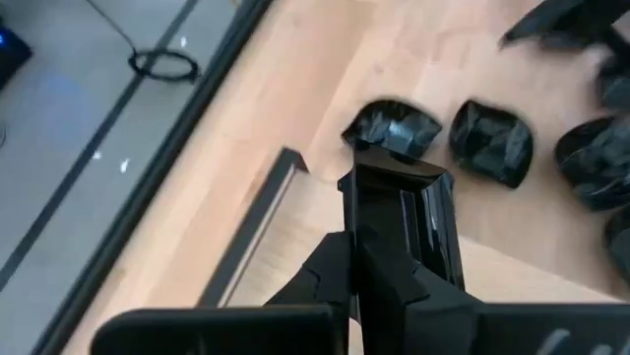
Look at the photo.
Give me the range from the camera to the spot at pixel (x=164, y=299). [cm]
I'd say 35.7 cm.

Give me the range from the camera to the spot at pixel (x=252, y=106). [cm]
I'd say 42.8 cm.

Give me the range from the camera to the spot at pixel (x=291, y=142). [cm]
I'd say 40.1 cm.

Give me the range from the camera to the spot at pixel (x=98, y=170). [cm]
I'd say 146.4 cm.

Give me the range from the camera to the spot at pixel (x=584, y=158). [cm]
I'd say 31.6 cm.

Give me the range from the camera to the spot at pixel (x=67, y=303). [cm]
I'd say 35.7 cm.

